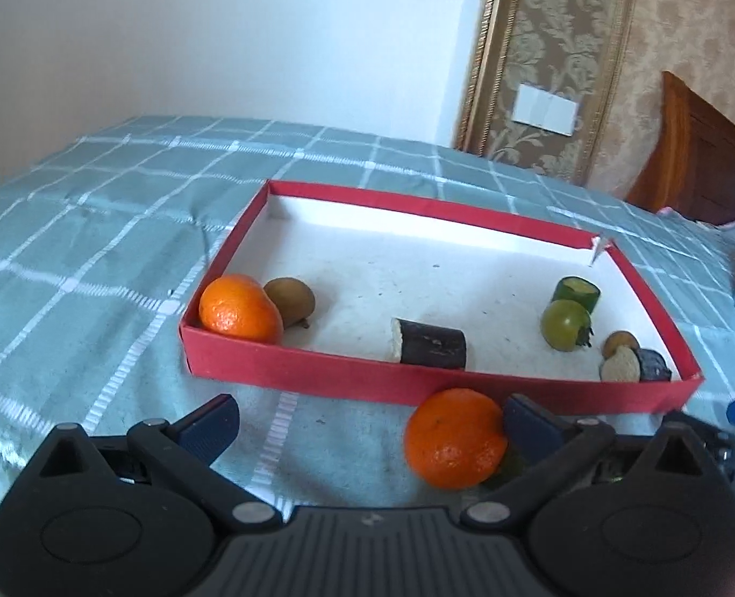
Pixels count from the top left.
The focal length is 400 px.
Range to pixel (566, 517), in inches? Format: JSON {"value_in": 2.1}
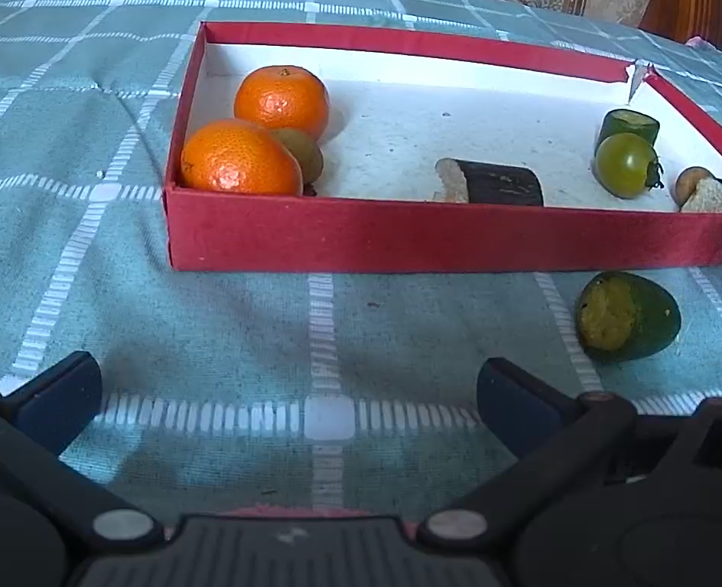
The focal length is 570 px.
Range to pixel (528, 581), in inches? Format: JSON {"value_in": 2.1}
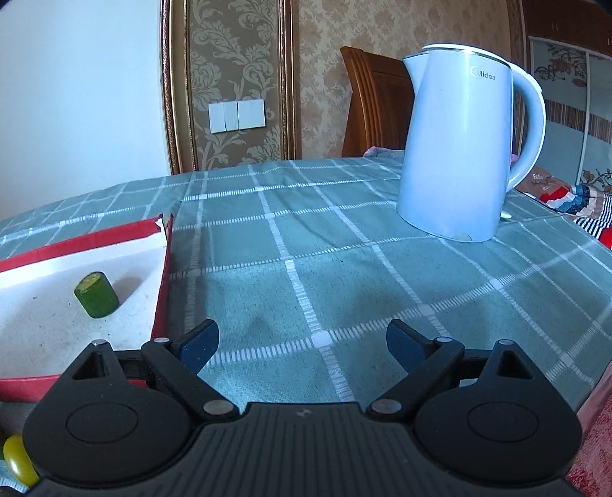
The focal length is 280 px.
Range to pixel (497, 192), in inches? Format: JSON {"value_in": 11.0}
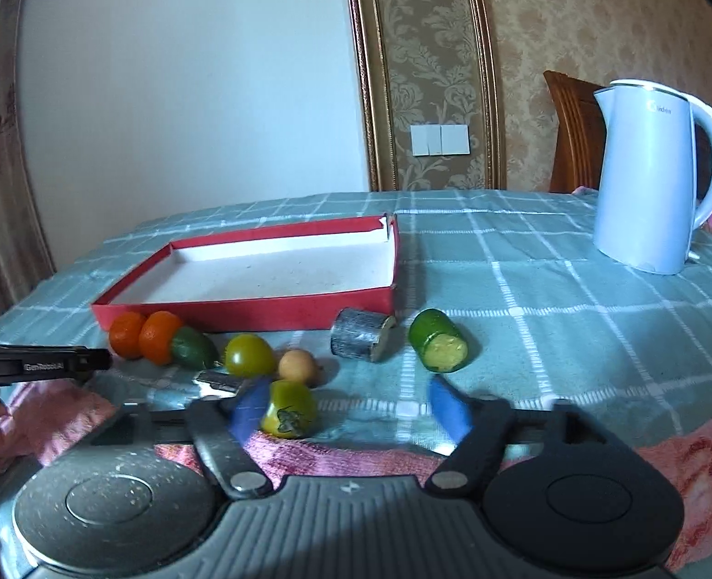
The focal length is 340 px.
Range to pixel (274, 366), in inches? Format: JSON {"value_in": 8.4}
